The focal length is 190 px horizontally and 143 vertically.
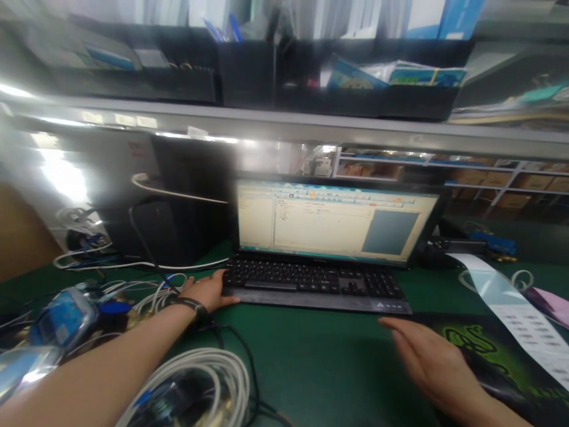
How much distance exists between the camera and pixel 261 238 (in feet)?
1.526

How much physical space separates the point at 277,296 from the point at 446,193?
0.456 m

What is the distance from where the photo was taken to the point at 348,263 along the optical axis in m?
0.484

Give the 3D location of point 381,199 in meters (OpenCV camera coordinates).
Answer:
(0.199, -0.039, 0.364)

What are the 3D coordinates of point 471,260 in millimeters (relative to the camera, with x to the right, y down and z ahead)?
(517, 173, 462)

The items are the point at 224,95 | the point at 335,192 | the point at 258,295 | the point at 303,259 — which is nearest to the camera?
the point at 224,95

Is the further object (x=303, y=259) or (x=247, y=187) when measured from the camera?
(x=303, y=259)

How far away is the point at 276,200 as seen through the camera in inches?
16.10

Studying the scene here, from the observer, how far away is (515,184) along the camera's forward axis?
151.82 inches

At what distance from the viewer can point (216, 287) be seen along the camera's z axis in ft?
1.215

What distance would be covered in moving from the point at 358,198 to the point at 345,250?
0.569 feet

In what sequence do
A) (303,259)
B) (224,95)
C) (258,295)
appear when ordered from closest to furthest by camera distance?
(224,95) < (258,295) < (303,259)

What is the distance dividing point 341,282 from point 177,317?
0.325 meters

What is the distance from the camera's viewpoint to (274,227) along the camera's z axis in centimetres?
44.4

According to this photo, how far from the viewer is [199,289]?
0.364 meters

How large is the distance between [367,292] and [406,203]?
274mm

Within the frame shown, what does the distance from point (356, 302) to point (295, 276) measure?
0.491 feet

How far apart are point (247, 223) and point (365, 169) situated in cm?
425.2

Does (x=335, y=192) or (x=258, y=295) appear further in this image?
(x=258, y=295)

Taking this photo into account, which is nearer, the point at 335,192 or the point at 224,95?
the point at 224,95

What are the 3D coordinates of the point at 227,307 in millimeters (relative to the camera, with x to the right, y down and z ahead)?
(-114, 255, 394)

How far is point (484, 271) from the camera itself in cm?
42.7

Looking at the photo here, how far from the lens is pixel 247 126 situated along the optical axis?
13.27 inches
